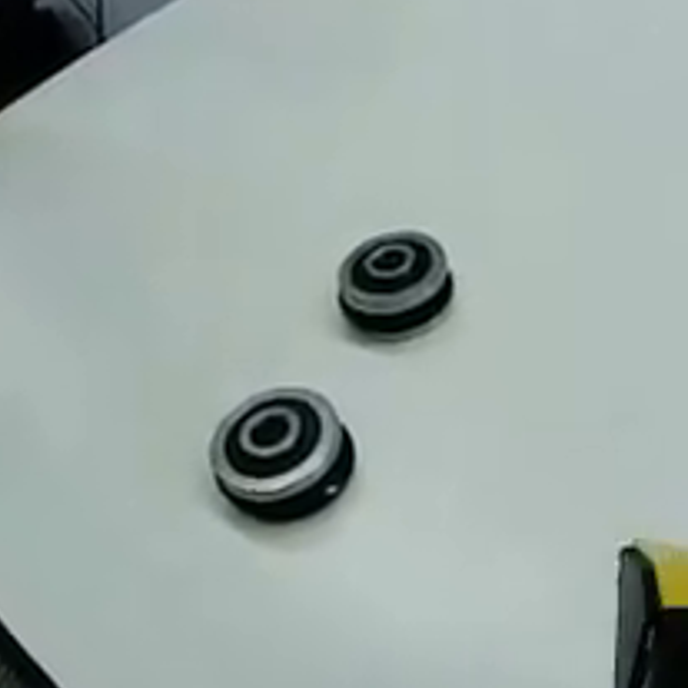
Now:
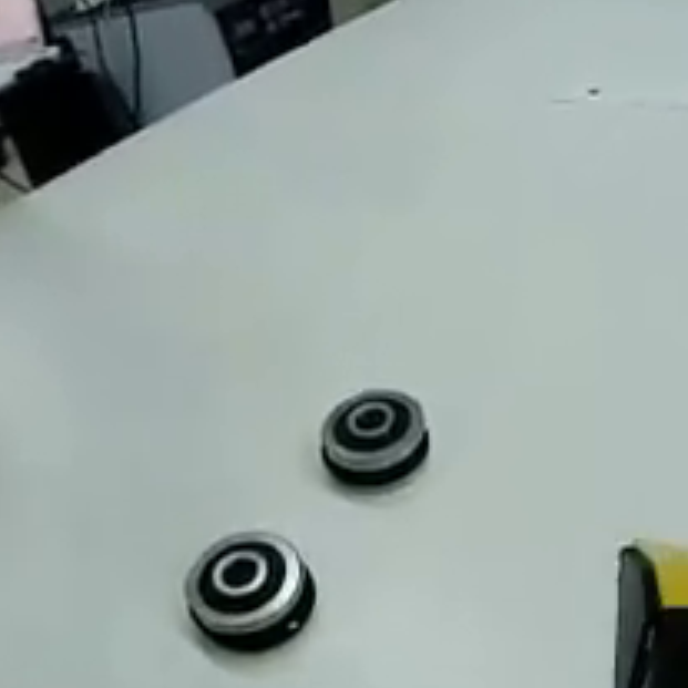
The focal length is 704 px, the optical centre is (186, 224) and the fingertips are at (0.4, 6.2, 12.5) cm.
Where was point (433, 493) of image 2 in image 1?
[458, 339]
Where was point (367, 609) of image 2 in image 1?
[399, 473]
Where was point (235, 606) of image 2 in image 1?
[266, 469]
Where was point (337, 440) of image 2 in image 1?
[355, 284]
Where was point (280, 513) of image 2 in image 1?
[302, 367]
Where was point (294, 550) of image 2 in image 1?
[326, 403]
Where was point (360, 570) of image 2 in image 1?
[389, 426]
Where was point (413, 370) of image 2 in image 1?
[424, 215]
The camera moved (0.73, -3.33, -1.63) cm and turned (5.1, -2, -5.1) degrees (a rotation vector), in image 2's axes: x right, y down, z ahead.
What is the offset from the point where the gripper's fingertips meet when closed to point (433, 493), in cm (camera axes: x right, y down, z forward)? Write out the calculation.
In image 1: (458, 339)
Lens distortion: too large to triangulate
Depth by eye ≈ 24.2 cm
Right of the camera ≈ 9.4 cm
Down from the camera ≈ 10.2 cm
Offset = (right, down, depth) - fingertips = (9.4, 10.2, 24.2) - (0.4, 6.2, 12.5) = (9.0, 4.0, 11.7) cm
Is that point where the fingertips would close? no
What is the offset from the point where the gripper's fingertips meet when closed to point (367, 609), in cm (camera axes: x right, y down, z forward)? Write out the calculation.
In image 1: (399, 473)
Lens distortion: too large to triangulate
Depth by eye ≈ 20.7 cm
Right of the camera ≈ 6.1 cm
Down from the camera ≈ 13.1 cm
Offset = (right, down, depth) - fingertips = (6.1, 13.1, 20.7) - (0.4, 6.2, 12.5) = (5.7, 6.9, 8.2) cm
Is that point where the fingertips would close? no
